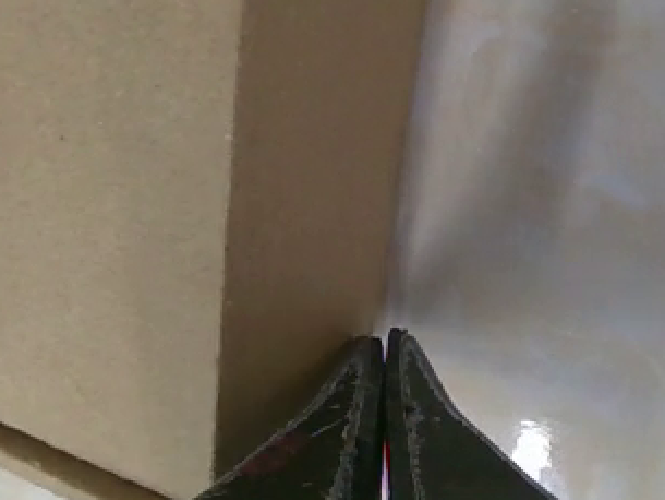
Which is closer: pixel (284, 409), pixel (441, 341)? Reply in plain English.
It's pixel (284, 409).

Which one's nearer, pixel (371, 134) or pixel (173, 215)? Reply in plain English.
Pixel (173, 215) is nearer.

How far apart are pixel (227, 463) and pixel (596, 38) in real space, point to point? A rough figure will do. Reply in plain English.
roughly 3 inches

Work out how far pixel (173, 215) is from pixel (441, 341). A rough figure will do. Reply in plain English.
About 3 inches.

So how far away from us is pixel (596, 38) in this picture? A rough figure will do. Reply in plain English.
The depth is 5 inches.

Estimate the camera's range to pixel (227, 463). A rough figure will do. Reply in plain English.
I'd estimate 5 inches.

